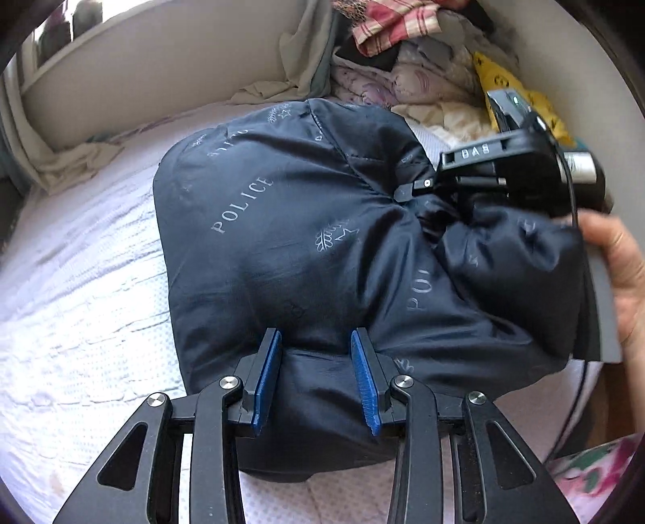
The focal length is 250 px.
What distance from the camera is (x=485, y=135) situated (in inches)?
16.36

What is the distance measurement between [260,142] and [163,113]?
0.847 metres

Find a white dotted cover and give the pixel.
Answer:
(81,282)

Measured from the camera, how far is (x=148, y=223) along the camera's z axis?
0.324 meters

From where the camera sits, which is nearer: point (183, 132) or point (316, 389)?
point (316, 389)

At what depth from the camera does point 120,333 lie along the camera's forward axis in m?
0.213

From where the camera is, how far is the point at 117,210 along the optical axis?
35.2 cm

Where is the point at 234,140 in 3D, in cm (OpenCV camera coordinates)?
(-7.6, -12.5, 20.0)

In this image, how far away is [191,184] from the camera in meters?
0.176

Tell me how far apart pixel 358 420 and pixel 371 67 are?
75.1 centimetres

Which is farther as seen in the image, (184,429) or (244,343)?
(244,343)

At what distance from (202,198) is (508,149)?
21.5cm

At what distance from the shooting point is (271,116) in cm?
22.5

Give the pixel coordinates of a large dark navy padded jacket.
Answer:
(290,241)

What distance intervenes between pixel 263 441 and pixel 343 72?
91.7cm

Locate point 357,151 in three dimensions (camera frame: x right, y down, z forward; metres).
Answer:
(0.038, -0.111, 0.203)

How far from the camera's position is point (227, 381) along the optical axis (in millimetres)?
76

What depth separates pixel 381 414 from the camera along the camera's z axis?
66 millimetres

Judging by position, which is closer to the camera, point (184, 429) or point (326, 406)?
point (184, 429)
